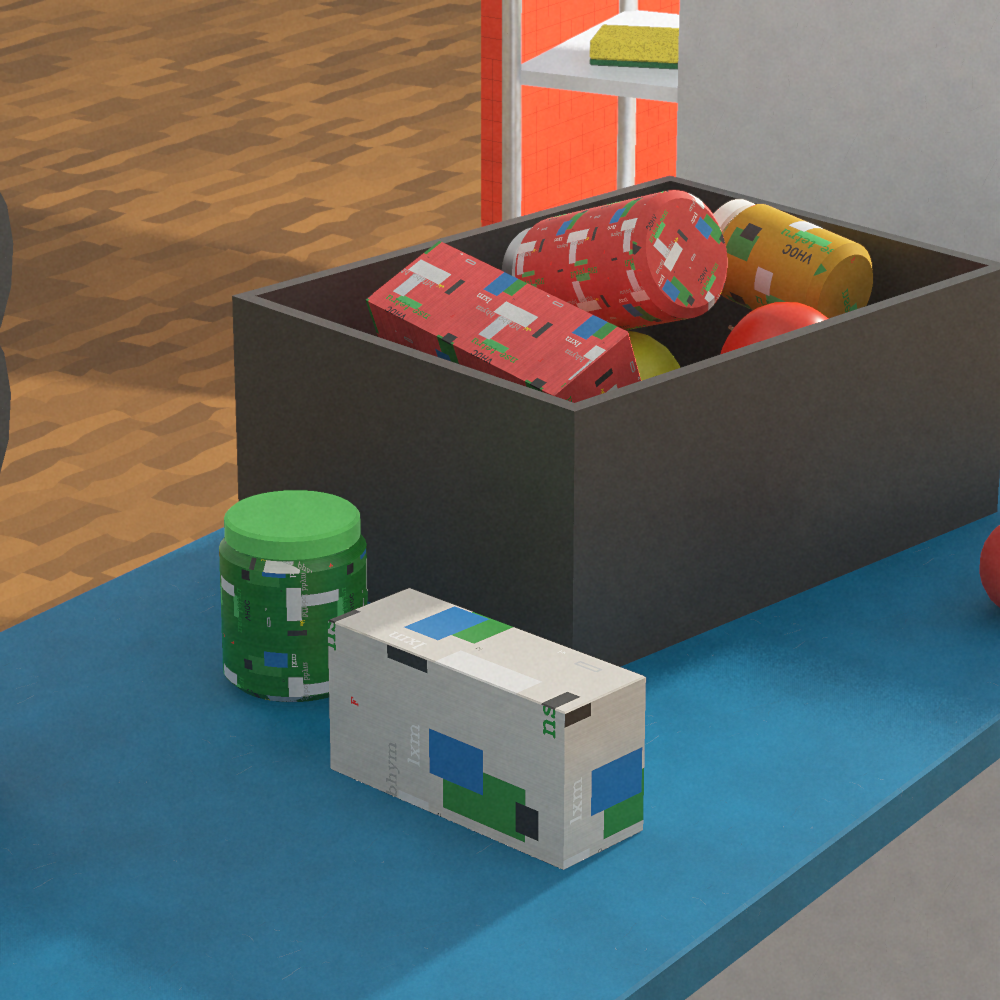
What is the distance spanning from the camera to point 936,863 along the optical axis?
2.619 metres

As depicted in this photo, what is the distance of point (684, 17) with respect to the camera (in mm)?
2521

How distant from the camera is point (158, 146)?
540.5 cm

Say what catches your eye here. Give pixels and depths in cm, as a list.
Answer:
- jar [287,589]: 188.1 cm

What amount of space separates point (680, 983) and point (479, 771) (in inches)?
6.76

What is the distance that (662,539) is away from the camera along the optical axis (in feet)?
6.420

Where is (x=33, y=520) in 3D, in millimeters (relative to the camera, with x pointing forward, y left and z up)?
(3857, 542, -24)

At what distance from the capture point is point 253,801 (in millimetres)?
1794

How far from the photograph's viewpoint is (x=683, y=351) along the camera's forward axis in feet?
7.721

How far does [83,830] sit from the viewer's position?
1761 millimetres

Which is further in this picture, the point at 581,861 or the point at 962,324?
the point at 962,324

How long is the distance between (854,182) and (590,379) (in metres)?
0.553

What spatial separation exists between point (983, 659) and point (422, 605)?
366 millimetres

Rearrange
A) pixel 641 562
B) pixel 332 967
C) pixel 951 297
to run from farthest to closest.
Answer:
pixel 951 297 → pixel 641 562 → pixel 332 967

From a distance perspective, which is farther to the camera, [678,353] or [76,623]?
[678,353]

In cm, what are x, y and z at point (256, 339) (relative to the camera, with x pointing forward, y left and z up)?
(206.6, 15.2, 10.0)

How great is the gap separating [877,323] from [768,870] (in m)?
0.456

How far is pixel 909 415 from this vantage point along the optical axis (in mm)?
2097
